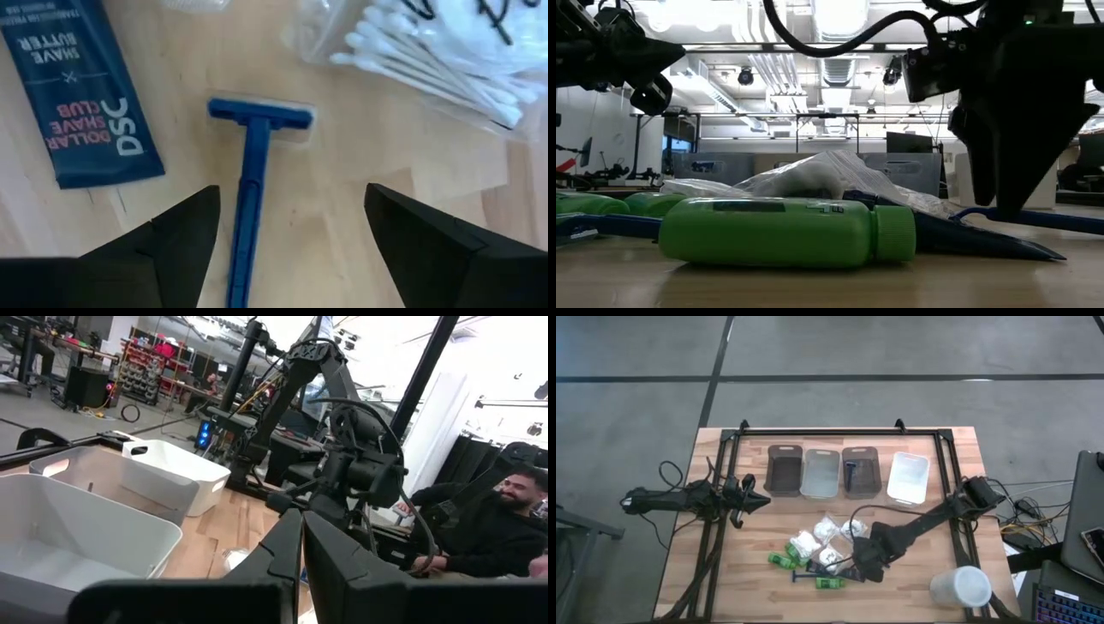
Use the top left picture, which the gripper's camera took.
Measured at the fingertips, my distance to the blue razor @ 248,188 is 21 mm.
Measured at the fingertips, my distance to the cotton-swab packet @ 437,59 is 73 mm.
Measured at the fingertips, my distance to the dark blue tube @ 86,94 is 89 mm.
